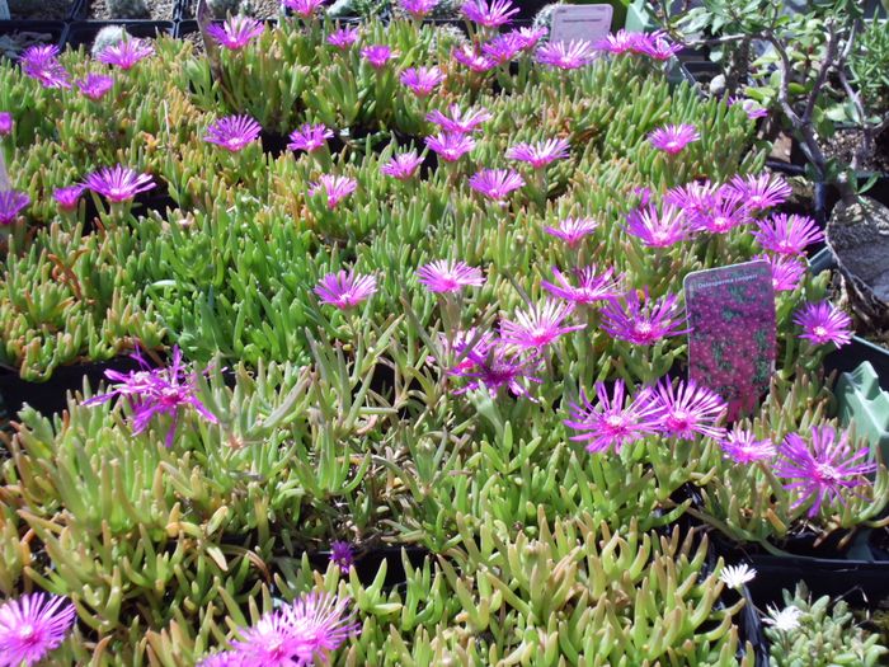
The true width of the magenta flower at (612, 418) is 47 millimeters.
The width across the plastic plant tag at (732, 332) works out to 48 millimeters.
Looking through the camera, the magenta flower at (612, 418) is about 740 millimeters away.
